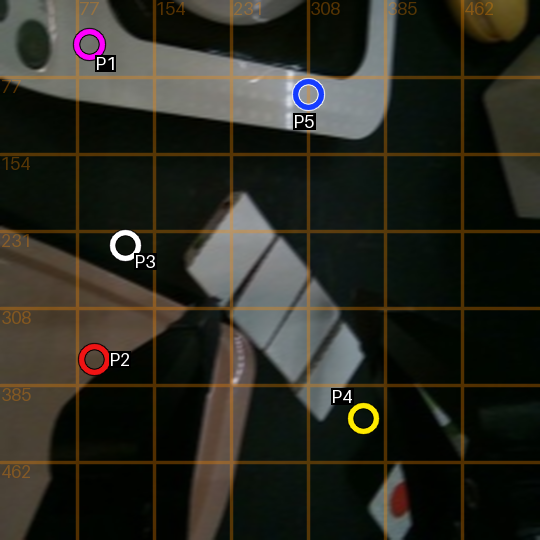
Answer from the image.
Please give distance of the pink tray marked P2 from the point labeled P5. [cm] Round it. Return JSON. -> {"value_cm": 14}
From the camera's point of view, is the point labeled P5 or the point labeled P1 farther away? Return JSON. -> {"value": "point labeled P5"}
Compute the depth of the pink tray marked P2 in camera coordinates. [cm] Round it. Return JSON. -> {"value_cm": 16}
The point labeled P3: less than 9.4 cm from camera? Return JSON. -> {"value": false}
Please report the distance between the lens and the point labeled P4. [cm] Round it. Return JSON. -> {"value_cm": 22}
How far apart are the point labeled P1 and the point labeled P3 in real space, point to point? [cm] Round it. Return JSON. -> {"value_cm": 7}
